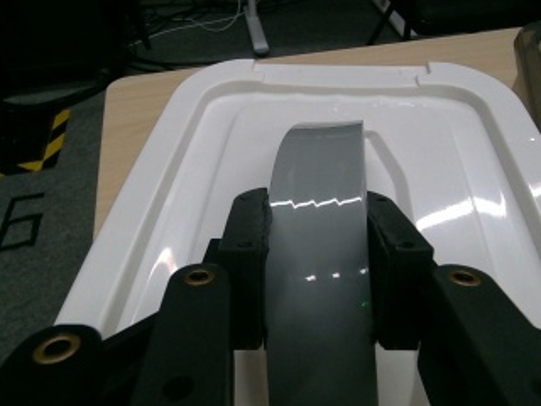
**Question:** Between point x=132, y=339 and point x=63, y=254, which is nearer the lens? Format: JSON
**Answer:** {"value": "point x=132, y=339"}

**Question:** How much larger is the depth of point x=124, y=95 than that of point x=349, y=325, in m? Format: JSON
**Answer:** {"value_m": 0.343}

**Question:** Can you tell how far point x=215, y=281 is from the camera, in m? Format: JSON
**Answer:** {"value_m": 0.070}

